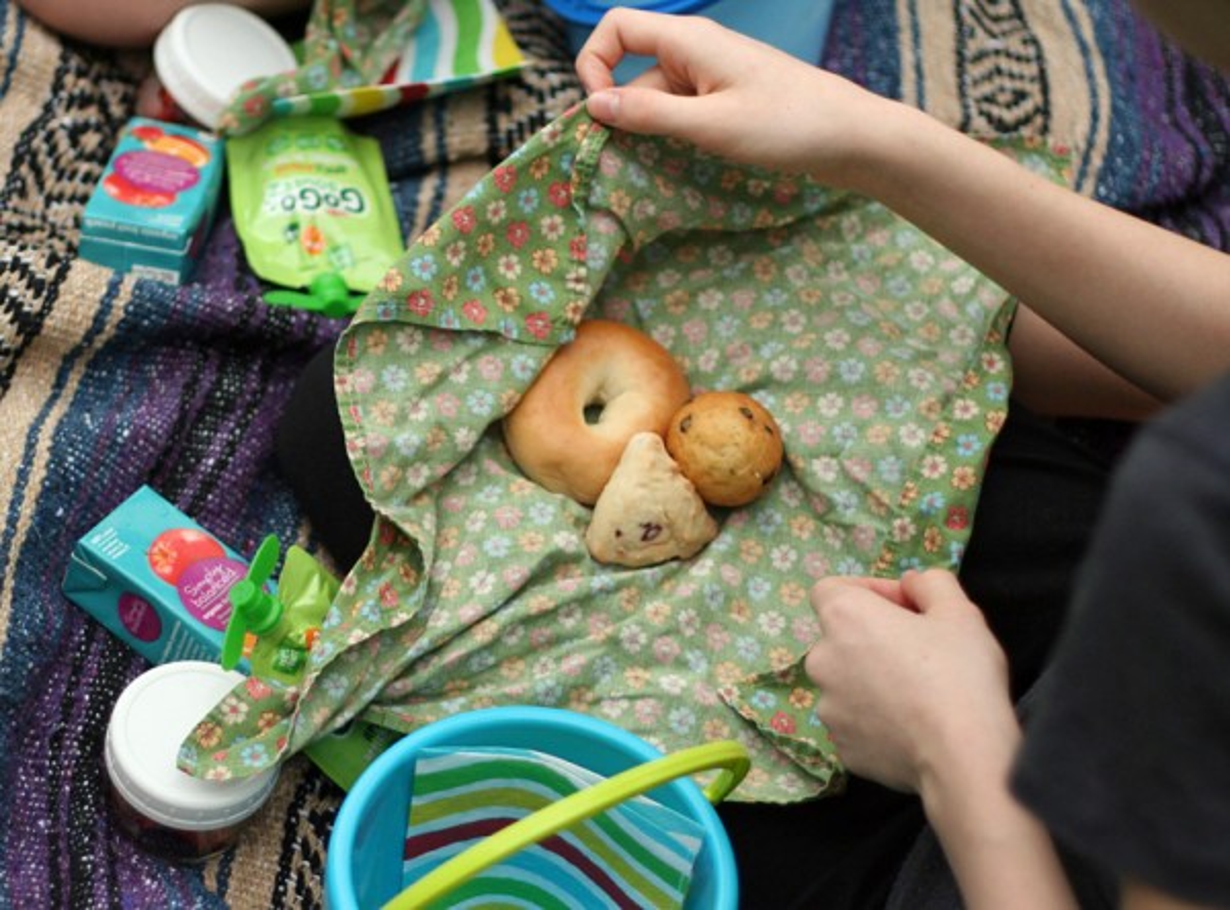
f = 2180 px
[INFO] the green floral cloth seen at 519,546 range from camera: 0.977 m
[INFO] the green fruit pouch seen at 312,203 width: 0.096 m
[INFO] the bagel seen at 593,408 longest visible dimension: 0.086 m
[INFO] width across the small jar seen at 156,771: 0.086 m
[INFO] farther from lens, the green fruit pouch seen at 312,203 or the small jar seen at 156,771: The green fruit pouch
